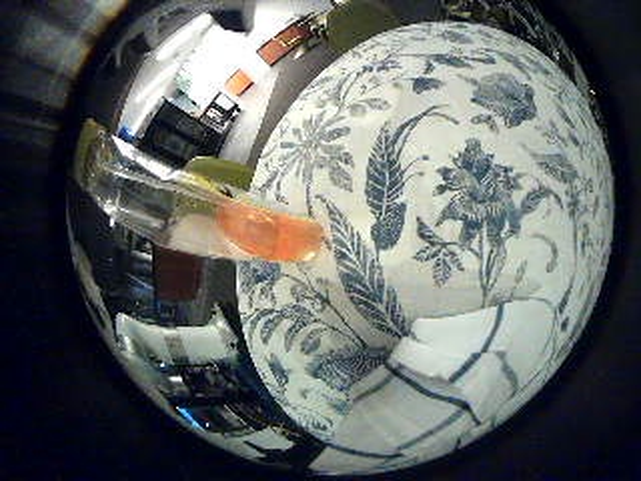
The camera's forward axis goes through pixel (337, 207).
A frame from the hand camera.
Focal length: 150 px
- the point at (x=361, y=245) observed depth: 0.111 m.
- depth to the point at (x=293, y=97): 1.886 m.
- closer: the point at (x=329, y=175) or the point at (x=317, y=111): The point at (x=329, y=175).
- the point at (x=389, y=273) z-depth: 0.096 m.
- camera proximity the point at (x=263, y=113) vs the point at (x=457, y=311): The point at (x=457, y=311).
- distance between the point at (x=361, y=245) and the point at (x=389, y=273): 0.029 m.
